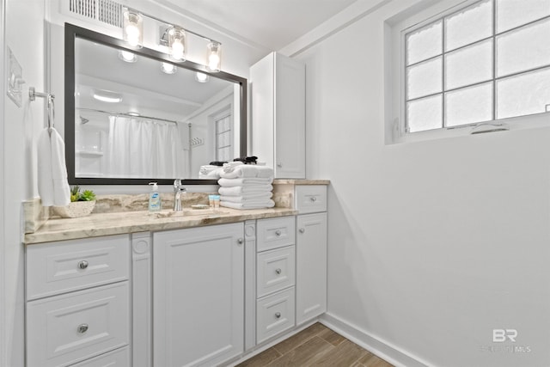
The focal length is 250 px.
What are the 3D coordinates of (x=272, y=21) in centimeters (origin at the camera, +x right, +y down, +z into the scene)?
(-2, -126, 191)

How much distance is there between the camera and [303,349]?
1579mm

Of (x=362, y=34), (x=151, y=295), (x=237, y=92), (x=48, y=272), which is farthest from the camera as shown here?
(x=237, y=92)

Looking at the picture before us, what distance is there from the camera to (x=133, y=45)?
5.05 feet

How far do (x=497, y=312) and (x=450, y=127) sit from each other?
3.09 ft

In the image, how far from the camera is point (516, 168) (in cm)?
109

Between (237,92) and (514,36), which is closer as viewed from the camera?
(514,36)

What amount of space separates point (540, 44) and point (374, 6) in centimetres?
89

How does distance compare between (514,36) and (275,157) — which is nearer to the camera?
(514,36)

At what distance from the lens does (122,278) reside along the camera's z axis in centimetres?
104

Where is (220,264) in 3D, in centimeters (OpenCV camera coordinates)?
(-29, 44, 132)

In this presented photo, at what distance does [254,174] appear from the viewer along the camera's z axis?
1680 mm

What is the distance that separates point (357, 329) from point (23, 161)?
77.9 inches

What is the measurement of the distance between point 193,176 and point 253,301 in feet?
3.18

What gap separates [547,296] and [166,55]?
244 cm

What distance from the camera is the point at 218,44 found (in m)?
1.84

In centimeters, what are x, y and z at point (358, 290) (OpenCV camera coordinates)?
(57, 73, 168)

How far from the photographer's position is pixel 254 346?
1.48 meters

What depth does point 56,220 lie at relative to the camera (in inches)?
47.5

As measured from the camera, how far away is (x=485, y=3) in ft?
4.17

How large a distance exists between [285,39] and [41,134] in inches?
73.9

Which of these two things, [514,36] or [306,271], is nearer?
[514,36]

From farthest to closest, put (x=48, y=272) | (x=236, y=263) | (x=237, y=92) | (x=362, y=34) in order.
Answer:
(x=237, y=92) > (x=362, y=34) > (x=236, y=263) > (x=48, y=272)
